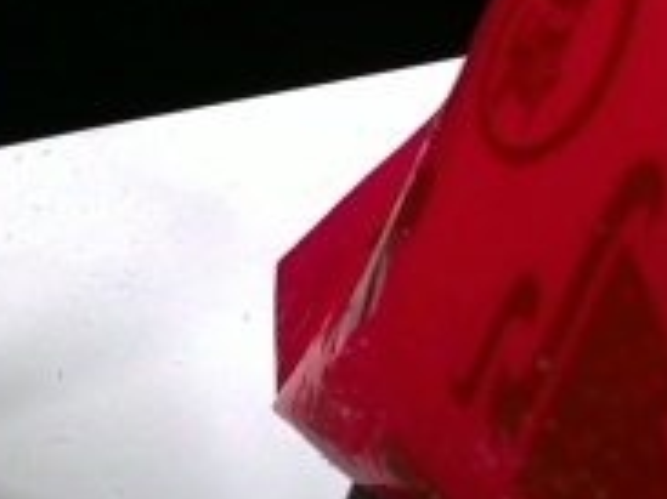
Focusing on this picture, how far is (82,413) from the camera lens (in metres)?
0.245

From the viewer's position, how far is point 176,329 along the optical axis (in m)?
0.276

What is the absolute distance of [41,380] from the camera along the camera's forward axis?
259 mm

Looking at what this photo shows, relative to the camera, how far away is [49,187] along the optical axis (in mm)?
357

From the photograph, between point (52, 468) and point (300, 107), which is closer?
point (52, 468)

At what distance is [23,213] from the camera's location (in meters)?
0.341

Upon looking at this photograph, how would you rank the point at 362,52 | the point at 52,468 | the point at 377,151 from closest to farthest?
the point at 52,468
the point at 377,151
the point at 362,52

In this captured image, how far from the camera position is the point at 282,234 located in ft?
1.050

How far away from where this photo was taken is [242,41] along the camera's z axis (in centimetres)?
93.2

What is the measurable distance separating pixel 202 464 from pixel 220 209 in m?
0.135

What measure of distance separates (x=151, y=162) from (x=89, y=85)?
59.0 cm

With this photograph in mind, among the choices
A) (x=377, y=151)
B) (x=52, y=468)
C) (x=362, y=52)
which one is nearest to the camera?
(x=52, y=468)

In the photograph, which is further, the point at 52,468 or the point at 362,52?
the point at 362,52

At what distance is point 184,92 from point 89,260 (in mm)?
668

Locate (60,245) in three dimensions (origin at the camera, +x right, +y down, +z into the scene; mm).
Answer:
(-104, -1, 320)

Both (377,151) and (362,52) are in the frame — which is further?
(362,52)

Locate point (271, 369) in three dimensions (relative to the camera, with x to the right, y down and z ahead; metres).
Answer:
(-0.019, 0.038, 0.255)

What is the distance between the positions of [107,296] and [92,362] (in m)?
0.035

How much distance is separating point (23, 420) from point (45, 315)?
0.164 ft

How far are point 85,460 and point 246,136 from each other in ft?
0.653

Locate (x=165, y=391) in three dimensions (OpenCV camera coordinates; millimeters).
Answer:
(-51, 44, 251)

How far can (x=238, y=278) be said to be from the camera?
0.297 m

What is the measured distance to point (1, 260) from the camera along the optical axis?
0.314m
